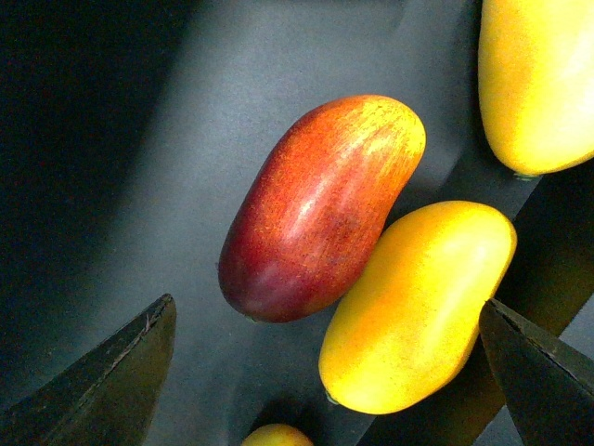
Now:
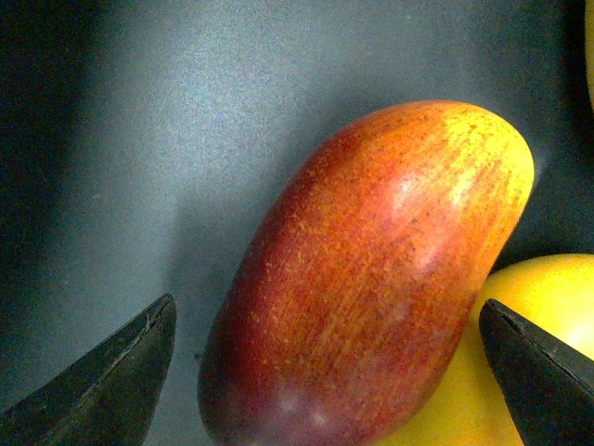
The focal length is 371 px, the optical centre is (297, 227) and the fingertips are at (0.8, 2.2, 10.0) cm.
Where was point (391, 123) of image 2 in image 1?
[336, 104]
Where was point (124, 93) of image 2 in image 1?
[194, 81]
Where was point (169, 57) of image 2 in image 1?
[224, 61]
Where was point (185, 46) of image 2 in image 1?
[234, 56]
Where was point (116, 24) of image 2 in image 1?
[196, 34]
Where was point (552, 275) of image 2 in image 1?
[440, 209]
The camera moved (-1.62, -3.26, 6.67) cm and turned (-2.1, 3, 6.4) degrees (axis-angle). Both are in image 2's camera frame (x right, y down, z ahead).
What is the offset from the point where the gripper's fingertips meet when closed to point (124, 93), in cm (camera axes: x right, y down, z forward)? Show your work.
Same point in image 1: (194, 81)
Lens distortion: small
Corrected for the turn = (194, 81) rotated by (2.1, -3, -6.4) degrees = (154, 76)
Parallax in x = 154 − 124 = 30 px
Pixels from centre = 154 − 297 = -143 px
Depth = (focal length × move right − pixels from centre × move ahead) ÷ parallax = (371 × (-1.62) − (-143) × 6.67) ÷ 30 = (-601.02 − (-953.81)) ÷ 30 = 352.79 ÷ 30 = 11.8 cm
Right of the camera = (x − centre x) × depth ÷ focal length = (124 − 297) × 11.8 ÷ 371 = -5.5 cm
Down from the camera = (y − centre y) × depth ÷ focal length = (93 − 227) × 11.8 ÷ 371 = -4.3 cm
Offset = (right, down, depth) − fingertips = (-5.5, -4.3, 11.8) − (0.8, 2.2, 10.0) = (-6.3, -6.5, 1.8) cm
Would closing now pinch that exact spot? no
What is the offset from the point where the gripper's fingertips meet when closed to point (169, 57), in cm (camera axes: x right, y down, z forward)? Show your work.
Same point in image 1: (224, 61)
Lens distortion: small, but the point shifts too little to triangulate reliably
Estimated depth ≈ 11.7 cm
Right of the camera = (x − centre x) × depth ÷ focal length = (169 − 297) × 11.7 ÷ 371 = -4.0 cm
Down from the camera = (y − centre y) × depth ÷ focal length = (57 − 227) × 11.7 ÷ 371 = -5.4 cm
Offset = (right, down, depth) − fingertips = (-4.0, -5.4, 11.7) − (0.8, 2.2, 10.0) = (-4.8, -7.6, 1.7) cm
Would closing now pinch that exact spot? no
